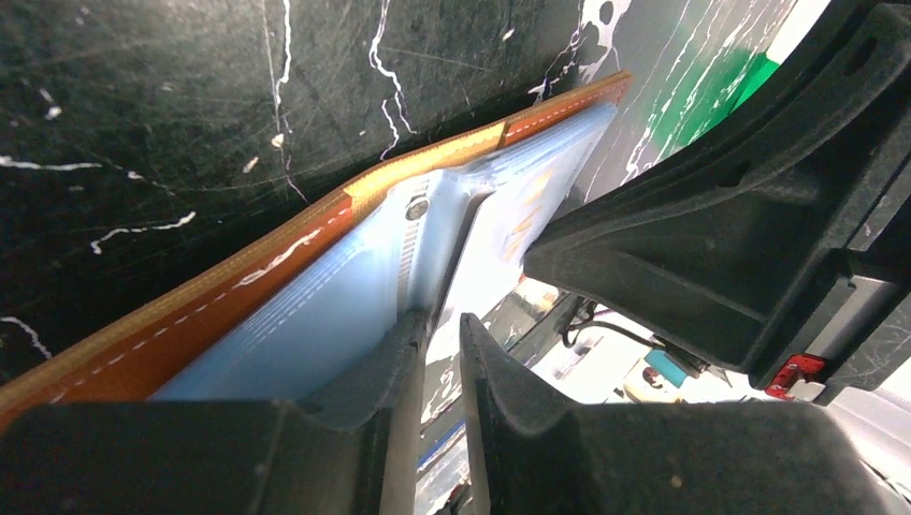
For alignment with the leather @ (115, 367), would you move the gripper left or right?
left

